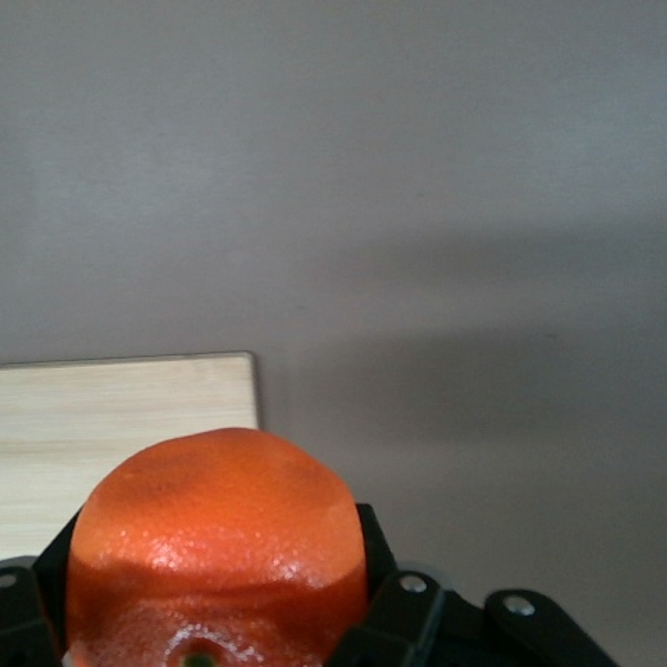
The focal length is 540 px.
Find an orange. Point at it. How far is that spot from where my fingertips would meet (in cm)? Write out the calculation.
Where the fingertips would meet: at (227, 543), depth ≈ 16.4 cm
Orange: at (218, 552), depth ≈ 11.0 cm
Forward = object depth − fingertip depth = 11.0 − 16.4 = -5.4 cm
Right of the fingertips ≈ 0.2 cm
Down from the fingertips ≈ -1.9 cm
Distance = √(forward² + right² + down²) = √((-5.4)² + 0.2² + (-1.9)²) = 5.7 cm
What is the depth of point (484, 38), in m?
0.322
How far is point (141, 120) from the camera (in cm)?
35.3
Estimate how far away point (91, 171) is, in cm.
36.4
